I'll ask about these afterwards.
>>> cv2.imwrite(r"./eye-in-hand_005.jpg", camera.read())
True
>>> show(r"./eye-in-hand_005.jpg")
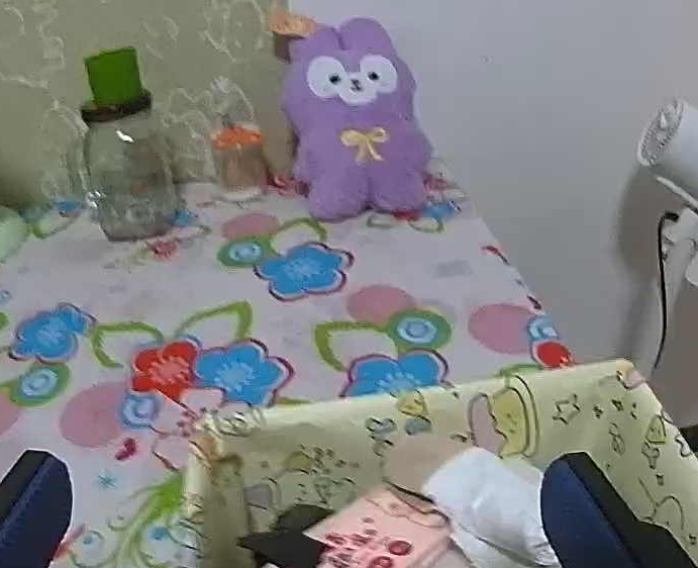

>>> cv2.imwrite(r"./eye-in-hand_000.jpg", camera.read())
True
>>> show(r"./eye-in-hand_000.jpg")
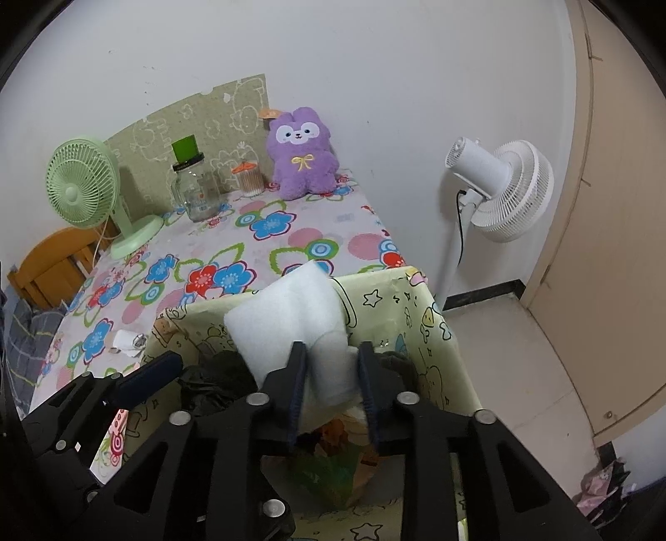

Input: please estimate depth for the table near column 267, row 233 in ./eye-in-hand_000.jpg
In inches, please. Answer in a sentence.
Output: The estimated depth of the table near column 267, row 233 in ./eye-in-hand_000.jpg from the camera is 16.3 inches.
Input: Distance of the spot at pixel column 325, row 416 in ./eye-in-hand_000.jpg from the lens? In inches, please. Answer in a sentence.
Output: The spot at pixel column 325, row 416 in ./eye-in-hand_000.jpg appears at a camera distance of 4.8 inches.
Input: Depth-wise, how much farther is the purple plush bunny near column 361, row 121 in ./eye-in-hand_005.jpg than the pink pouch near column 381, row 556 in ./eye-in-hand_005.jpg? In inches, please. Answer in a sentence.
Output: The purple plush bunny near column 361, row 121 in ./eye-in-hand_005.jpg is farther from the camera than the pink pouch near column 381, row 556 in ./eye-in-hand_005.jpg by 15.6 inches.
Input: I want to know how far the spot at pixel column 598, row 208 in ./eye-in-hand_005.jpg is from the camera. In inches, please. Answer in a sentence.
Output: The z-distance from the camera to the spot at pixel column 598, row 208 in ./eye-in-hand_005.jpg is 32.6 inches.
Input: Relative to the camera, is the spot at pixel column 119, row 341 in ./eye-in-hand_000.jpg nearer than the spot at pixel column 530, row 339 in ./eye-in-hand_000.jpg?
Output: Yep.
